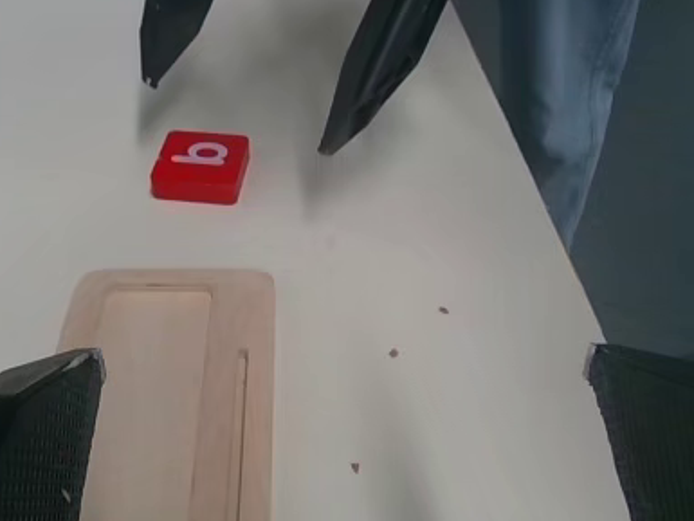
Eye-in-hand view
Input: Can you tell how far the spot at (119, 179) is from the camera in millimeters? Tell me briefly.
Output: About 281 mm from the camera.
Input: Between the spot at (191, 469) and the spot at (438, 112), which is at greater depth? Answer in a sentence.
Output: The spot at (438, 112) is deeper.
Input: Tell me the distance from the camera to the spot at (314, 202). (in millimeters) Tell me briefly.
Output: Looks like 275 mm.
